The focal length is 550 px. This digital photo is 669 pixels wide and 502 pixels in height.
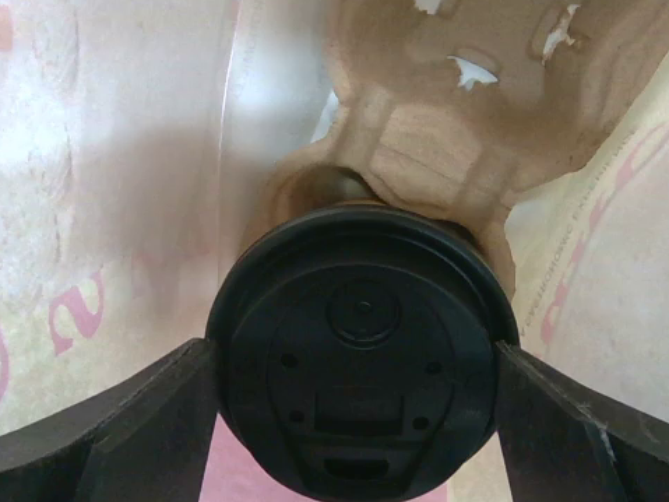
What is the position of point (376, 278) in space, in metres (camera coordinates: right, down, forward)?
(0.010, 0.007, 0.131)

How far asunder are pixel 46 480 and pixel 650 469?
2.99 inches

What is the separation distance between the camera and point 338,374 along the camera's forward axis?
138 millimetres

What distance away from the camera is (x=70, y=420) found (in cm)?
9.1

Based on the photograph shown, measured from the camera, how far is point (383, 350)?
0.444 feet

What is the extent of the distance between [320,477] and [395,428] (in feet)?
0.086

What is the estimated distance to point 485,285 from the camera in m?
0.137

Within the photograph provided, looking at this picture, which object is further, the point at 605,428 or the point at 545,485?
the point at 545,485

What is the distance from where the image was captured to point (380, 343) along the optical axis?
0.135m

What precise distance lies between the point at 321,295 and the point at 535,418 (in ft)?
0.185

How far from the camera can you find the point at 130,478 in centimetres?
9.1

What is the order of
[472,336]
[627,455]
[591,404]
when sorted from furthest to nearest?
[472,336] → [591,404] → [627,455]

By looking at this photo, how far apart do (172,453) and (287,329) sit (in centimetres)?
4.0

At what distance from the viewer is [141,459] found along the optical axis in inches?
3.77

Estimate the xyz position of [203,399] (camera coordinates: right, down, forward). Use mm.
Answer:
(-32, 36, 133)

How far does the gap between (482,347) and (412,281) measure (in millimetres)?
25

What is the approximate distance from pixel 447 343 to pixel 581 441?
0.051 m

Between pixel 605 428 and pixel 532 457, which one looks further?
pixel 532 457

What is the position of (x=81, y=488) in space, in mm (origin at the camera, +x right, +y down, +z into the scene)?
(-35, 33, 76)

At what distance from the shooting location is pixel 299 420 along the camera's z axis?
0.143 m

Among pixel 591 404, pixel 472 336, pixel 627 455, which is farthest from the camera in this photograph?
pixel 472 336

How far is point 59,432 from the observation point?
85 mm
